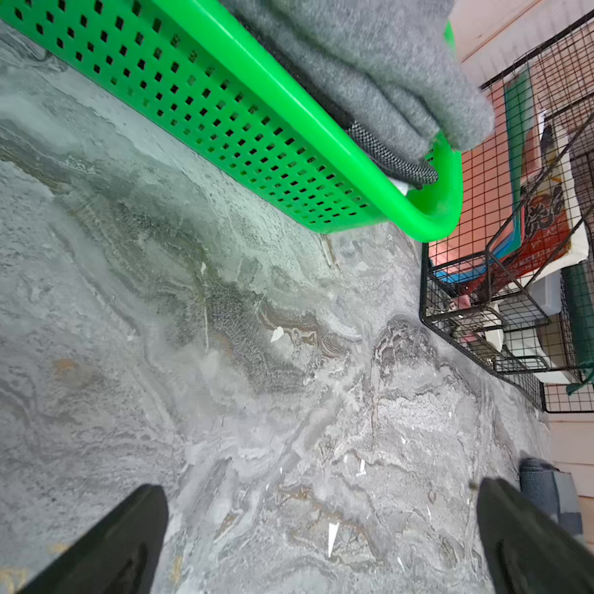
| the plain grey cloth located at (384, 35) horizontal offset from tool tip | Right: 1.1 in |
| the bright green basket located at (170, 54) from gripper fingertips | 6.4 in |
| forward gap from fingertips along the approach axis to the plain grey cloth located at (384, 35) | 4.6 in |
